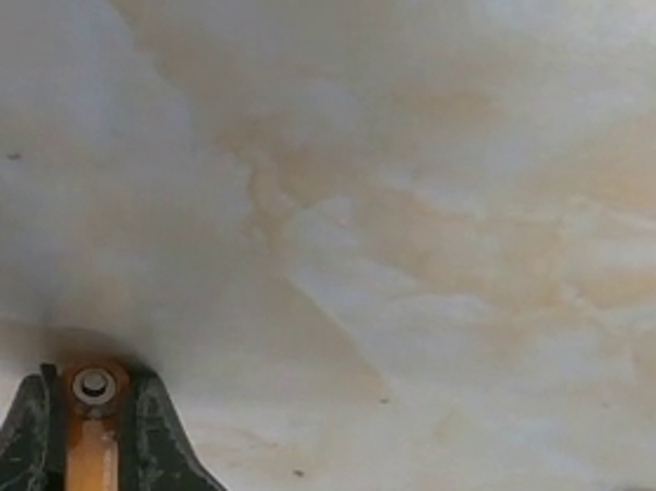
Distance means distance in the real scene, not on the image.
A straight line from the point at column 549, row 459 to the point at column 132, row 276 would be 6.5 centimetres long.
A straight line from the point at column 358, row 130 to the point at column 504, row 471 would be 6.9 centimetres long.
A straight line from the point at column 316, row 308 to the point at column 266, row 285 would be 0.7 centimetres long.
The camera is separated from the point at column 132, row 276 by 12.6 centimetres.
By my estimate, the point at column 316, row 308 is 12.8 centimetres from the camera.
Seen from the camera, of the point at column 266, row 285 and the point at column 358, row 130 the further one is the point at column 266, row 285.
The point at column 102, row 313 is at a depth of 13.3 centimetres.
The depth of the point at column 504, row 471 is 15.3 centimetres.
